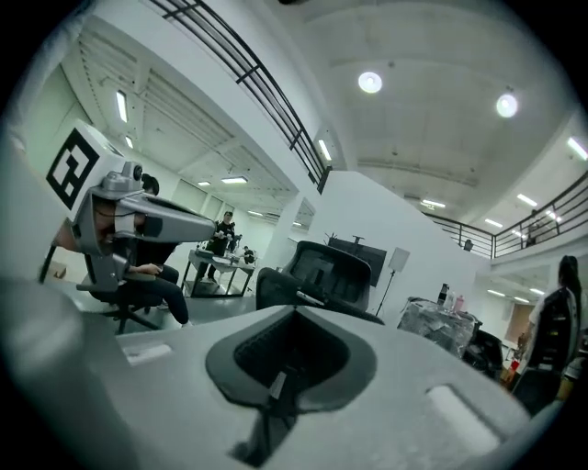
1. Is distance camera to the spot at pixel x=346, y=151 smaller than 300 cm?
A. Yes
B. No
B. No
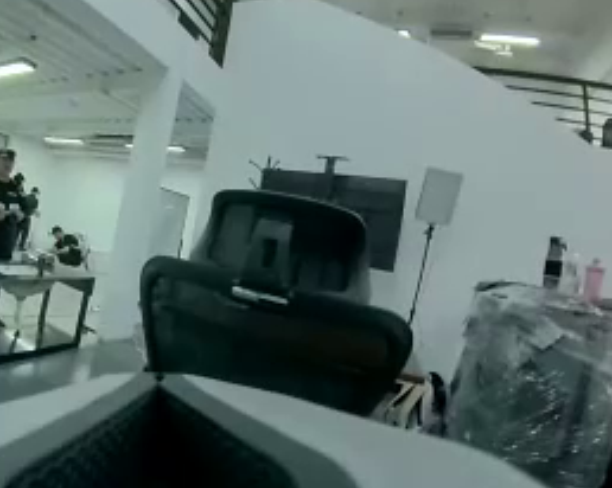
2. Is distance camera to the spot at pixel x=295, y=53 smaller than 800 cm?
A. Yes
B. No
A. Yes
